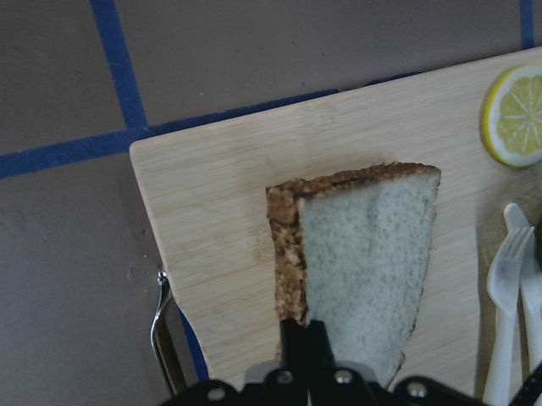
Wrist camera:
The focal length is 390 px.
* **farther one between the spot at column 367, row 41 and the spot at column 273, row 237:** The spot at column 367, row 41
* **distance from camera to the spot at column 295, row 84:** 20.4 centimeters
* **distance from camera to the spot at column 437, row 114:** 21.7 centimeters
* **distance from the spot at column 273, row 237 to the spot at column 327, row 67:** 10.4 centimeters
